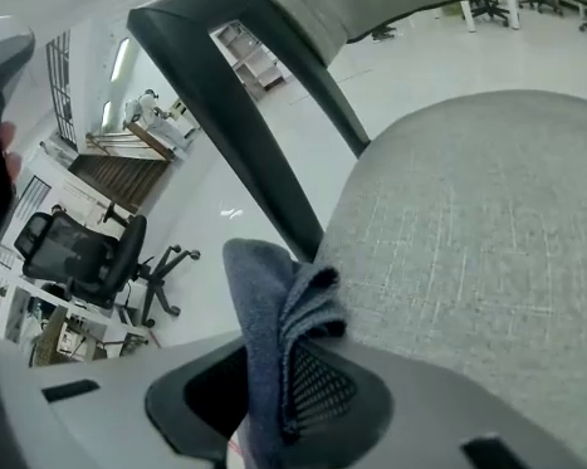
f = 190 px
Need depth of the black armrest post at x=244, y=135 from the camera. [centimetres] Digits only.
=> 10
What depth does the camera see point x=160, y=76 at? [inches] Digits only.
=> 105
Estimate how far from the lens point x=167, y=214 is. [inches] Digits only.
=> 71
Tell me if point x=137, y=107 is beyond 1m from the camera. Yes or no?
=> Yes.
